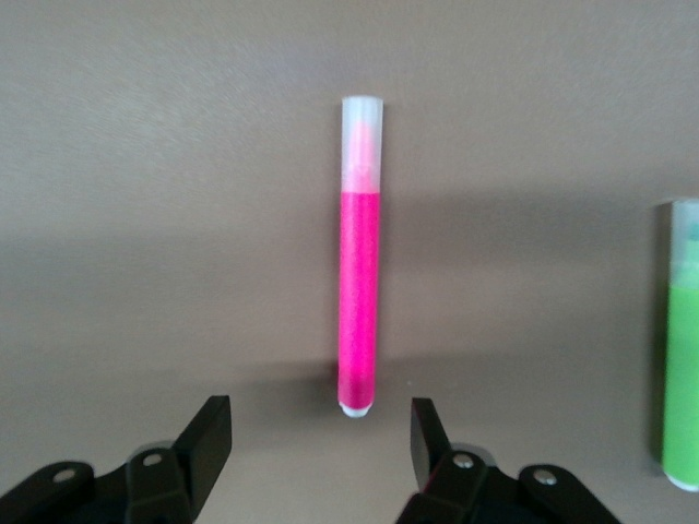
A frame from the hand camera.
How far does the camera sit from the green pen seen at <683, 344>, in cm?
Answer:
17.7 cm
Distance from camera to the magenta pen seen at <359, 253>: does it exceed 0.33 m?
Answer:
No
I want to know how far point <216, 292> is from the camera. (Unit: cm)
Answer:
18.5 cm
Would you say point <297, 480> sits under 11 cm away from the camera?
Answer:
No
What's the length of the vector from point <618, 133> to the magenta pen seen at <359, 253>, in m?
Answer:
0.113 m
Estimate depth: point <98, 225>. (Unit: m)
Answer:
0.180 m
